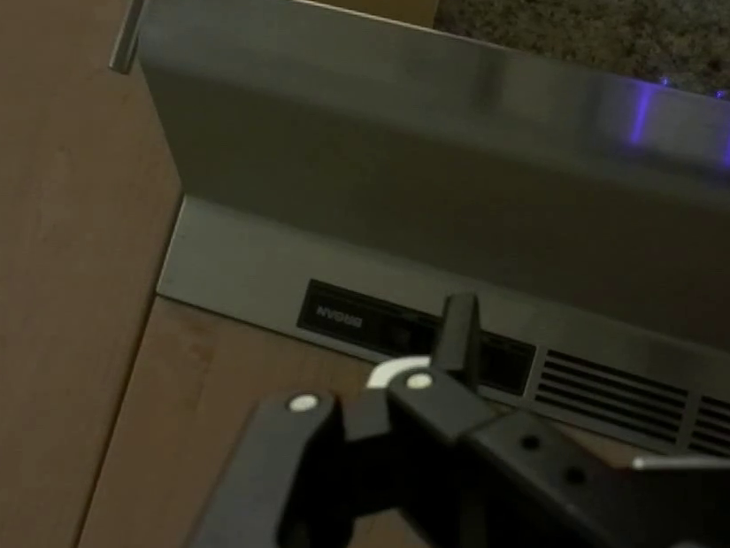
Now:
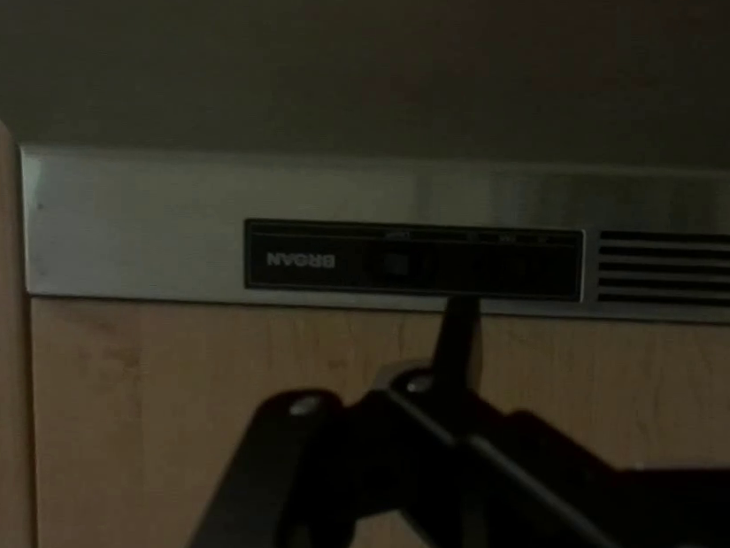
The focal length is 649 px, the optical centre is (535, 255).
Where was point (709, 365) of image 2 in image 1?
hidden
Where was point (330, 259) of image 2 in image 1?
[359, 321]
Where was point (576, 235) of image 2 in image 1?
[531, 347]
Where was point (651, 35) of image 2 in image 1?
[579, 236]
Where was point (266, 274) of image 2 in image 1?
[313, 320]
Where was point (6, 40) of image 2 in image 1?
[206, 146]
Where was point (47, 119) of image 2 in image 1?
[208, 186]
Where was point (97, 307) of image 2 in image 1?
[196, 314]
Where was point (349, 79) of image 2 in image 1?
[398, 212]
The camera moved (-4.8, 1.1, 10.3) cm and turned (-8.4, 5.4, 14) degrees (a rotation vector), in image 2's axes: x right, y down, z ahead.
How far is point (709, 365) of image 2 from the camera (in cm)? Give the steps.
Match in image 1: hidden, so can't triangulate
Estimated depth ≈ 27.5 cm
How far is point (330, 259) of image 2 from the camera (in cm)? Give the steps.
Match in image 1: (359, 321)
Lens distortion: small
Corrected for the turn = (359, 321) rotated by (8.4, -5.4, -14) degrees = (304, 276)
Disparity in x = 304 - 330 = -26 px
Pixels from centre = 304 - 535 = -231 px
Depth = (focal length × move right - pixels from centre × move ahead) / disparity = (649 × (-4.8) - (-231) × 10.3) / (-26) = (-3115.2 - (-2379.3)) / (-26) = -735.9 / (-26) = 28.3 cm
